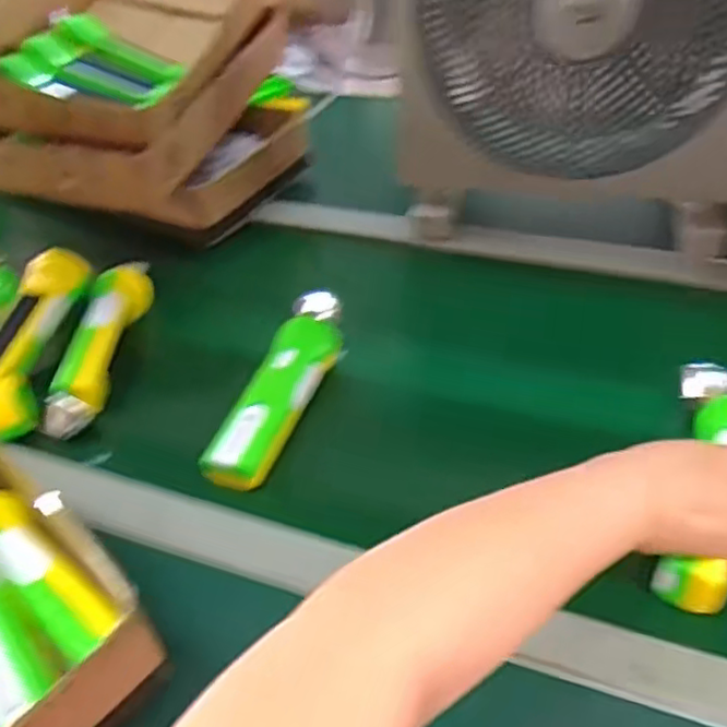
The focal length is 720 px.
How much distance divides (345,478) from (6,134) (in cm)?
62.9

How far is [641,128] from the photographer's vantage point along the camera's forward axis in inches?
28.79

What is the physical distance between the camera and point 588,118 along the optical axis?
0.732 meters

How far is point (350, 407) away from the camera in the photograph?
1.034m

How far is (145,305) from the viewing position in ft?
2.333

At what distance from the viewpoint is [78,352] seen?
0.632 metres

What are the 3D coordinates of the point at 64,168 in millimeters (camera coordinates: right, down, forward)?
(-307, -201, 741)

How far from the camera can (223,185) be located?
841 mm

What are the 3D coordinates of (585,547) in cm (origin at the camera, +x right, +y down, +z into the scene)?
(10.5, 8.7, 33.9)

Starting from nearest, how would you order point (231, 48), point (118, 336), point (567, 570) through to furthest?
point (567, 570) < point (118, 336) < point (231, 48)

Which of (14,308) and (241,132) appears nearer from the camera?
(14,308)

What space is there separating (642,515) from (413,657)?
19.1 cm

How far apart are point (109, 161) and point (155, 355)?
0.203 meters

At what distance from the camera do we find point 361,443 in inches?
41.74

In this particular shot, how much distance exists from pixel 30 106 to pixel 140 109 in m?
0.124

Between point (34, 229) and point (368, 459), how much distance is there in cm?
62.0

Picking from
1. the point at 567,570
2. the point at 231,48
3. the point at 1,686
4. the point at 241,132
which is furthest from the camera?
the point at 241,132

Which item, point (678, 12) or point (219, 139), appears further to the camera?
point (219, 139)

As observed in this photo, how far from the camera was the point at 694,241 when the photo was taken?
74.3 cm

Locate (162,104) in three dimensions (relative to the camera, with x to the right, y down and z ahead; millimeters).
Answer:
(-202, -260, 723)

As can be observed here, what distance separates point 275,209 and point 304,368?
13.21 inches

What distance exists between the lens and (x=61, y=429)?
58.7 cm

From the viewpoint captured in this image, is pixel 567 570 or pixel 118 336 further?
pixel 118 336
